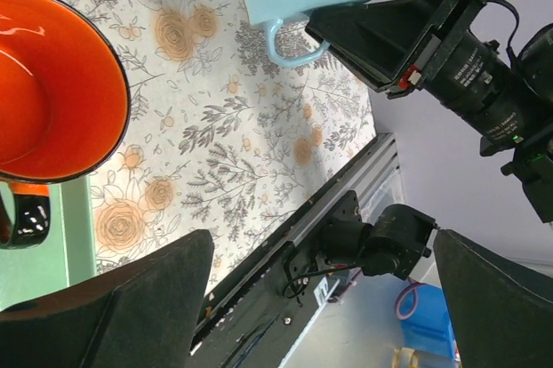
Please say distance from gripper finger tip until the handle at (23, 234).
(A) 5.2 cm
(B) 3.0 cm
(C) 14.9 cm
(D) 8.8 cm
(C)
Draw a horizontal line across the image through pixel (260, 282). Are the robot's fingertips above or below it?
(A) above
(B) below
(A)
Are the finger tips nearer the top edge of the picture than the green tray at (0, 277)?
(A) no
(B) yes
(B)
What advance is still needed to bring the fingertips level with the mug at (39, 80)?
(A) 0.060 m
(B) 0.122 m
(B)
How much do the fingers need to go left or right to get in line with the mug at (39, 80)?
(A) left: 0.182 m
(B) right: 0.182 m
(A)
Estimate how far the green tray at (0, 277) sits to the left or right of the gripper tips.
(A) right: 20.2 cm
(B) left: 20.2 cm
(B)
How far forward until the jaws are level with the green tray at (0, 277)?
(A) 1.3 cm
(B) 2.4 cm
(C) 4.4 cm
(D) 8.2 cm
(B)
